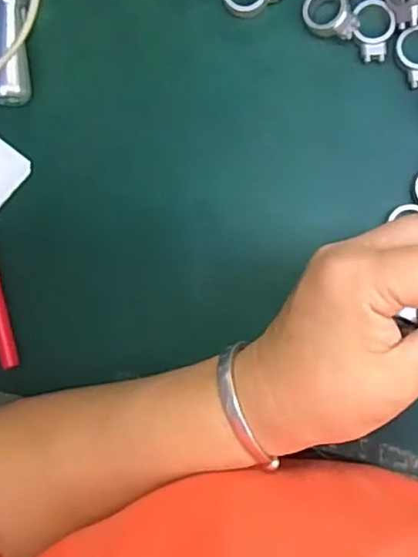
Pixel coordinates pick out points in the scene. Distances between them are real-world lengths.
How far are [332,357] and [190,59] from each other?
209 millimetres

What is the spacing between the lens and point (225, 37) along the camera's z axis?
0.328 meters

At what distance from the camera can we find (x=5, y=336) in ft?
1.148

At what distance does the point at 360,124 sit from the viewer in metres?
0.318

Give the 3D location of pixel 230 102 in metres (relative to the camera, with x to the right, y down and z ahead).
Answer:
(0.013, -0.102, 0.330)

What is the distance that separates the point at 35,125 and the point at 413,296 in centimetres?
24.9

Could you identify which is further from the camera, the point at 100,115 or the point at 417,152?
the point at 100,115

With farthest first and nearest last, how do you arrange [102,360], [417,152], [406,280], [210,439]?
[102,360], [417,152], [210,439], [406,280]

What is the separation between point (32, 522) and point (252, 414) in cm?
10.2

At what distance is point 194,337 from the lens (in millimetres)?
330

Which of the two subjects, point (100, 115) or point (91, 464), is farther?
point (100, 115)

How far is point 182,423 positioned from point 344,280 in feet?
0.299

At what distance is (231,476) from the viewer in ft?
0.790

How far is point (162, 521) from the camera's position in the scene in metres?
0.218

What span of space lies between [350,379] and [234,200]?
146 mm

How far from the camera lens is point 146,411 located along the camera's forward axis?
0.255m

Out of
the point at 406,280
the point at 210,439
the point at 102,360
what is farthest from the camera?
the point at 102,360

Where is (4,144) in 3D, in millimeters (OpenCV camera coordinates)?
(-118, -80, 351)

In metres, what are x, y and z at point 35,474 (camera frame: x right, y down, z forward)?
(-0.069, 0.079, 0.258)

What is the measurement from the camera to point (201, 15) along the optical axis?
0.331 meters

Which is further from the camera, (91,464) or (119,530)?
(91,464)

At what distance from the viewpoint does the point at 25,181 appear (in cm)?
35.0

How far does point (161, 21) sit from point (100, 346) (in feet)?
0.633
